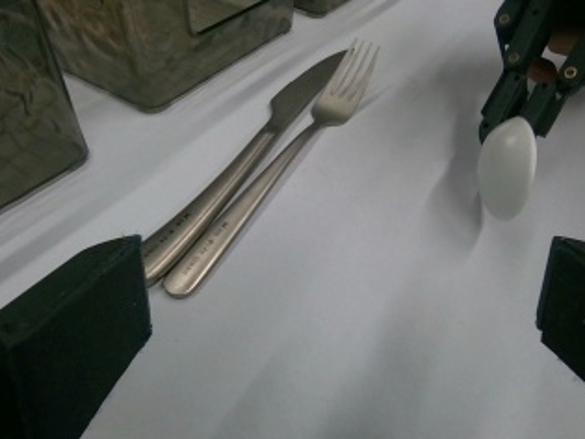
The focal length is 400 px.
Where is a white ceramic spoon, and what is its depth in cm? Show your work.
Location: (507, 157)
Edge pixels: (507, 121), (507, 218)
Apparent span = 218 - 121 = 97 px
Physical span: about 4.4 cm
Depth = focal length * physical span / apparent span = 400 * 4.4 / 97 = 18.1 cm
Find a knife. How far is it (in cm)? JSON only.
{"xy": [166, 246], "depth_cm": 16.6}
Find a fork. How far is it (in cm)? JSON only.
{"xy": [337, 101], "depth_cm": 25.2}
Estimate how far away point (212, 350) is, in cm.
14.3
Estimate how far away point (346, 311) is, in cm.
15.9
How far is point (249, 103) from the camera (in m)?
0.242
